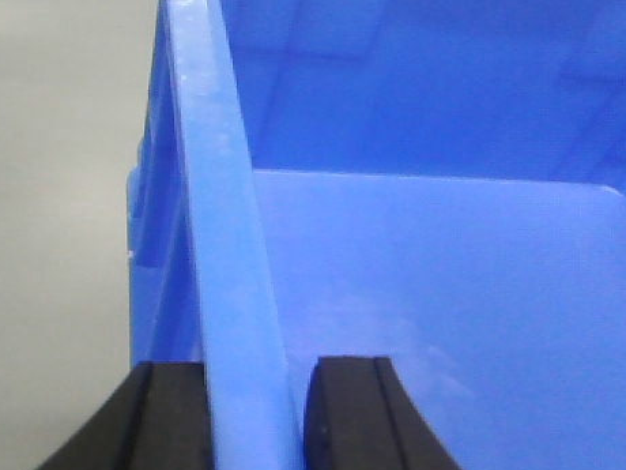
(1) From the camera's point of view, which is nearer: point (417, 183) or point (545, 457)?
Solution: point (545, 457)
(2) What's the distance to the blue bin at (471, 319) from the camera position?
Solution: 36.1 cm
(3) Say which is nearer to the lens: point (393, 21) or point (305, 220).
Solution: point (393, 21)
